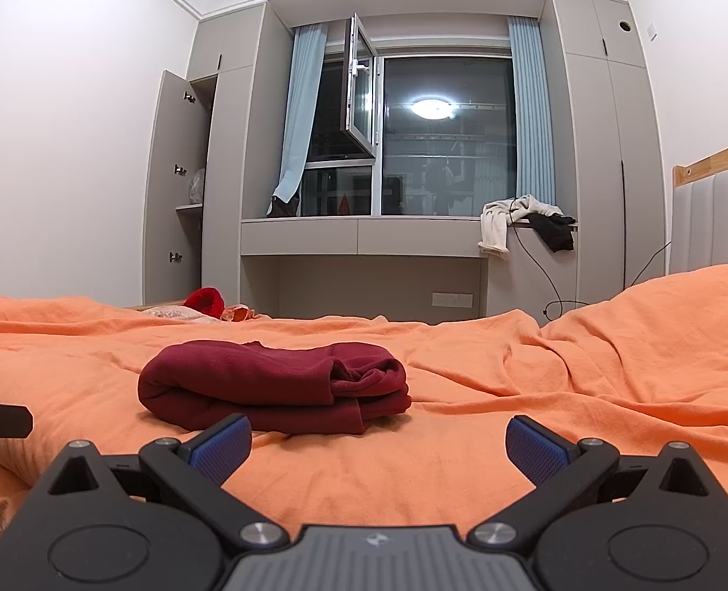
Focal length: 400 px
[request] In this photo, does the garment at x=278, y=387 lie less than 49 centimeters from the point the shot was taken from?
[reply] Yes
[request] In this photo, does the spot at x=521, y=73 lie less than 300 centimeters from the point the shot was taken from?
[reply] Yes
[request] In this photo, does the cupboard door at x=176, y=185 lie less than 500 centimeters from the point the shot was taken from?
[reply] Yes
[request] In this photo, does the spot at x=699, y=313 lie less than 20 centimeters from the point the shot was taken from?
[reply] No
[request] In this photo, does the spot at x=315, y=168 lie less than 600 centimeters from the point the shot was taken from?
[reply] Yes
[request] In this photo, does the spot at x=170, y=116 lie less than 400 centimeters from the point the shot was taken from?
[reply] Yes
